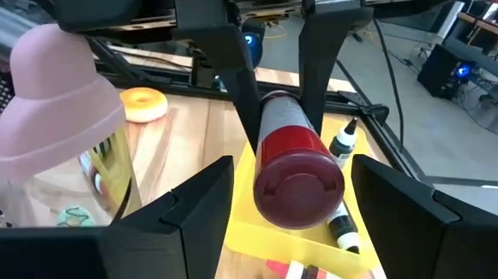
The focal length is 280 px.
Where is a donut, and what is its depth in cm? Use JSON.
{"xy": [143, 100], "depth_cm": 48.7}
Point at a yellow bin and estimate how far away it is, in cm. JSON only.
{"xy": [255, 239], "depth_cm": 30.5}
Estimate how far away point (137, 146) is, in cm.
43.2
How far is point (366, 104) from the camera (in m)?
0.665
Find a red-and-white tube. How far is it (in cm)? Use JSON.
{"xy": [300, 181], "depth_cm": 10.0}
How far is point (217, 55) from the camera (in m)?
0.130
